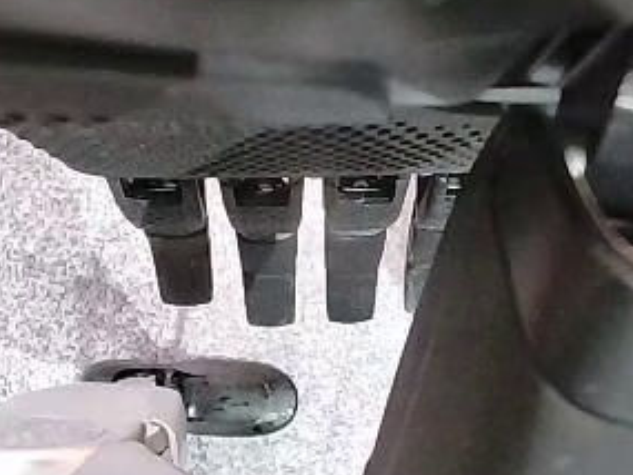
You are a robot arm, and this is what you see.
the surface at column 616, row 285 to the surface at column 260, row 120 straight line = 1.5 inches
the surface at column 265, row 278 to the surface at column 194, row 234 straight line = 1.3 inches
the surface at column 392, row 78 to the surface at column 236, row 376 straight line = 20.5 inches
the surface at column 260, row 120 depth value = 2.8 inches
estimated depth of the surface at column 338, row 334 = 23.4 inches
